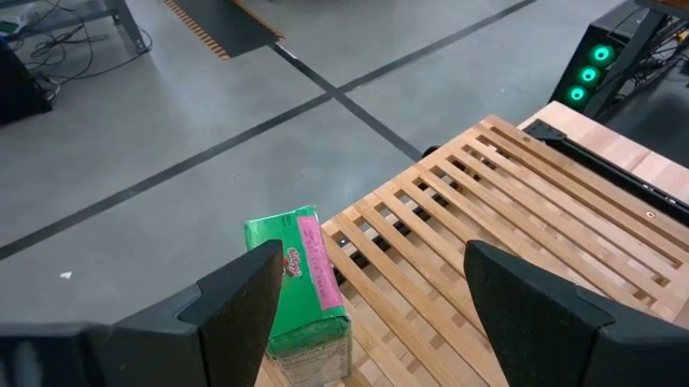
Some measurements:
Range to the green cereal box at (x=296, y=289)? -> Somewhere near 16.7 centimetres.
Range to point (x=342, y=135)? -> Somewhere near 192.5 centimetres.
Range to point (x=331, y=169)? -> Somewhere near 176.5 centimetres.
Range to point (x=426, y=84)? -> Somewhere near 222.2 centimetres.
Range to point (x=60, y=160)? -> Somewhere near 181.6 centimetres.
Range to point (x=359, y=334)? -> Somewhere near 27.3 centimetres.
